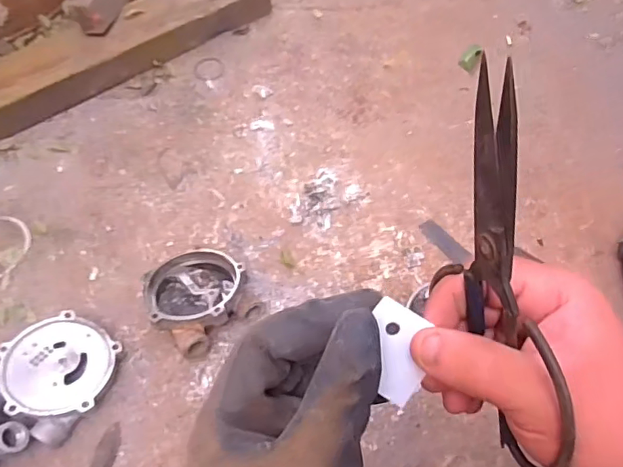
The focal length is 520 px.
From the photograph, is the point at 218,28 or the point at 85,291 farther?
the point at 218,28

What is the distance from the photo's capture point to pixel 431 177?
113.2 centimetres

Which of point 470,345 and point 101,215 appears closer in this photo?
point 470,345

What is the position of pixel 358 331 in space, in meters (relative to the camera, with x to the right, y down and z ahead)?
(0.021, 0.041, 0.219)

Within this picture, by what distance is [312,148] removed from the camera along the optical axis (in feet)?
3.992

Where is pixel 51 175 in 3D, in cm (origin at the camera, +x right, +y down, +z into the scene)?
(-53.4, -12.3, 120.7)

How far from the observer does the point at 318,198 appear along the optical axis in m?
1.074

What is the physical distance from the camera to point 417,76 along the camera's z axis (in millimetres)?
1303

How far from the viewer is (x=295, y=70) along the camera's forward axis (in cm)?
131.2

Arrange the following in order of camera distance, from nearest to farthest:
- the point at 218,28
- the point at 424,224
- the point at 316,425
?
1. the point at 316,425
2. the point at 424,224
3. the point at 218,28

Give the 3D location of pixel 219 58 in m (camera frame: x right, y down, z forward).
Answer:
(-0.218, -0.435, 1.348)

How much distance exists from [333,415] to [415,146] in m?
1.056

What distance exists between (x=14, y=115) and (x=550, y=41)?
1271 mm

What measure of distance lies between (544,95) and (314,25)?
627 mm

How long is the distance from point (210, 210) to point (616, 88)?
3.392 feet

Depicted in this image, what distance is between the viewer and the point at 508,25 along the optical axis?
1.281 m

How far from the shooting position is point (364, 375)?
0.212 meters

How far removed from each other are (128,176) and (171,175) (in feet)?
0.292

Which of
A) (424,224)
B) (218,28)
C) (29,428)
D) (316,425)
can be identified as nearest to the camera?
(316,425)

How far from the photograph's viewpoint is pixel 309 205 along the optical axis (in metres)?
1.081

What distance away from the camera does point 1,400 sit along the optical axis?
0.917m

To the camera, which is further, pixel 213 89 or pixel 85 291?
pixel 213 89

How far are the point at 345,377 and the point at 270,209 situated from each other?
3.035 ft
